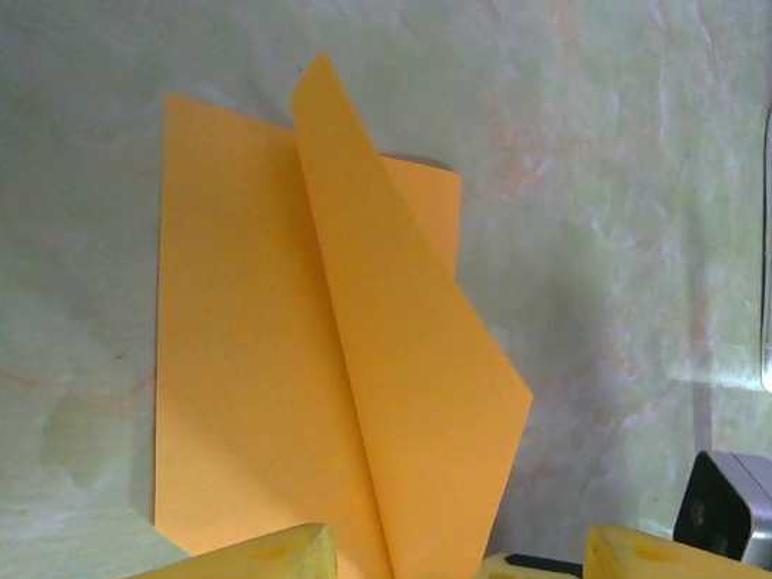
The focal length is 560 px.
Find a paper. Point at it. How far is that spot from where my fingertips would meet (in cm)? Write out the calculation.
Where the fingertips would meet: at (459, 518), depth ~ 9.5 cm
Paper: at (260, 443), depth ~ 15.2 cm
Forward = object depth - fingertip depth = 15.2 - 9.5 = 5.7 cm
Right of the fingertips ~ -5.3 cm
Down from the fingertips ~ -0.2 cm
Distance = sqrt(forward**2 + right**2 + down**2) = sqrt(5.7**2 + (-5.3)**2 + (-0.2)**2) = 7.8 cm
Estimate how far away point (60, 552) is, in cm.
12.0
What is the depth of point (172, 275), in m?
0.13
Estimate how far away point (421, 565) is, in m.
0.18
